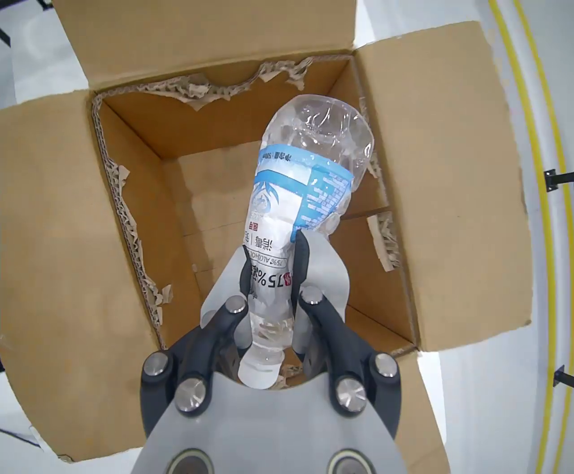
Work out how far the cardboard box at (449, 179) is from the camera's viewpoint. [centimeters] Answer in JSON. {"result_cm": 19.6}
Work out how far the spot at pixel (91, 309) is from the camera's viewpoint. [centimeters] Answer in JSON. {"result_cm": 15.8}
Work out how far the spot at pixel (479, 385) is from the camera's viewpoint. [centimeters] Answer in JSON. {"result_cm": 107.4}
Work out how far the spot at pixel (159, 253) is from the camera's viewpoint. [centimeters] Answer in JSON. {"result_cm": 21.2}
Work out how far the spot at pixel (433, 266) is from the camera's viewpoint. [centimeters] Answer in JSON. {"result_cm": 20.3}
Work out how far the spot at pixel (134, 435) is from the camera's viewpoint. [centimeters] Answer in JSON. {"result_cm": 16.8}
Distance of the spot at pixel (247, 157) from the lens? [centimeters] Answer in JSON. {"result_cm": 32.9}
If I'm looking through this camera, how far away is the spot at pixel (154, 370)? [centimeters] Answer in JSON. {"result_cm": 6.6}
